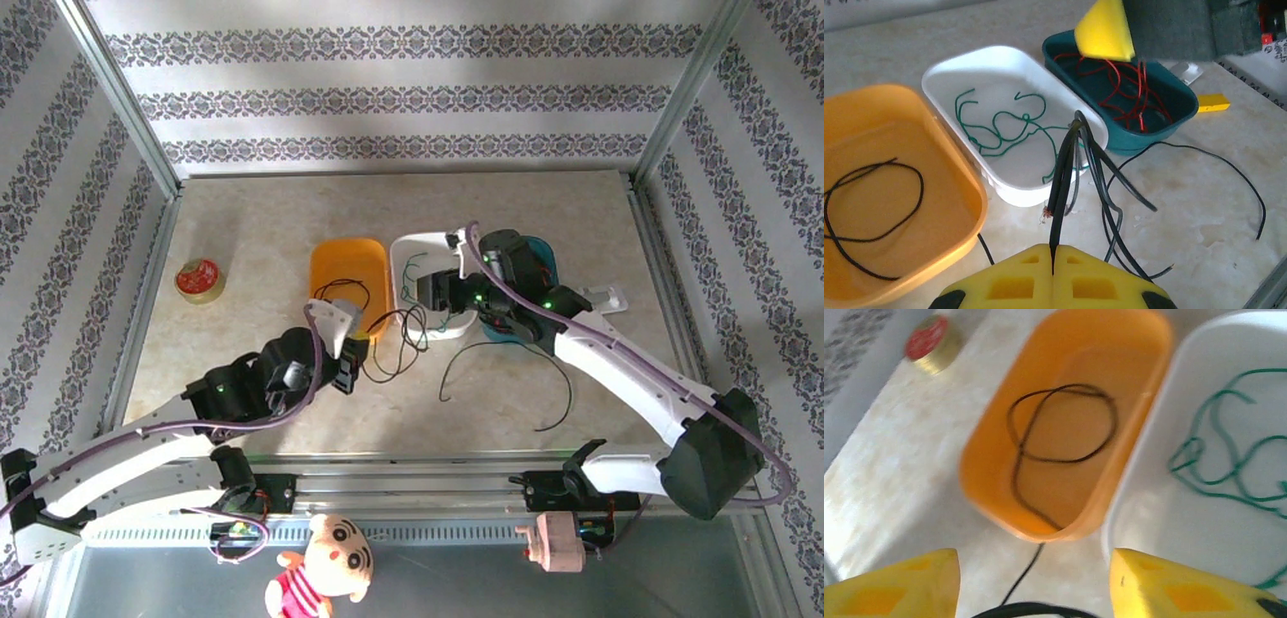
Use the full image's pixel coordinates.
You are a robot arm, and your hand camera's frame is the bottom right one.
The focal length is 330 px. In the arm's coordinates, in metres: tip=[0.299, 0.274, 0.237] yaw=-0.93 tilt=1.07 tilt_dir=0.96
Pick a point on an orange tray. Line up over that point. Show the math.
Orange tray: pixel (979, 455)
Spot straight below the gripper: (1171, 607)
Gap right in the picture ~ -0.161 m
Gap up in the picture ~ 0.154 m
Picture right, in the arm's axes = (cos(yaw), sin(yaw)) = (cos(-0.93), sin(-0.93)) = (0.598, -0.802)
Picture up, in the arm's axes = (-sin(yaw), cos(yaw)) = (0.802, 0.598)
Move = gap right * picture right + gap up * picture up = -0.161 * (0.598, -0.802) + 0.154 * (0.802, 0.598) = (0.027, 0.221) m
Target = tip + move = (0.299, 0.274) + (0.027, 0.221) = (0.326, 0.495) m
Length of the move = sqrt(0.027**2 + 0.221**2) = 0.223 m
Lined up before moving (within 0.02 m)? 0.223 >= 0.02, so no
